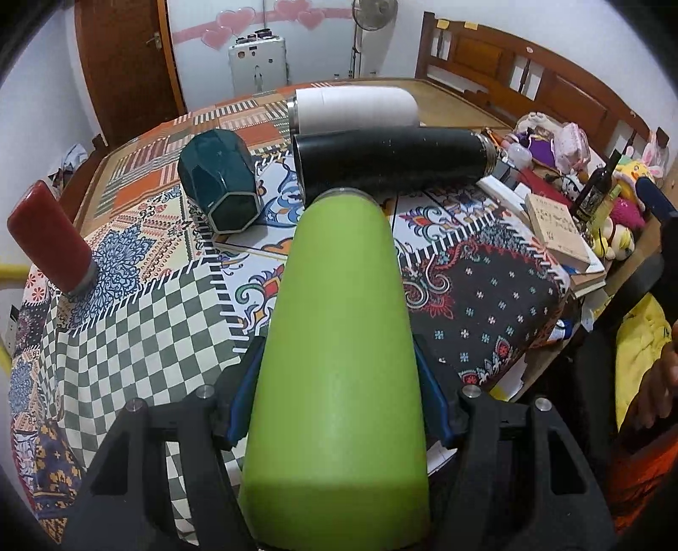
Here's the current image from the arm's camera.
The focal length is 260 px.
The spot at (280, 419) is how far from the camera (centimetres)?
6.5 centimetres
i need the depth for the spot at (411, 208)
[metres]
0.231 metres
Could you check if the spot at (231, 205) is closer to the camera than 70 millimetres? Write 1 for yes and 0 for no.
0
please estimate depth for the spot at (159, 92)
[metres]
1.526 metres
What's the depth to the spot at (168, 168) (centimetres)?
62.4 centimetres
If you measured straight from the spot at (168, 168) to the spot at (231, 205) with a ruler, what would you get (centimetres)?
68.4 centimetres
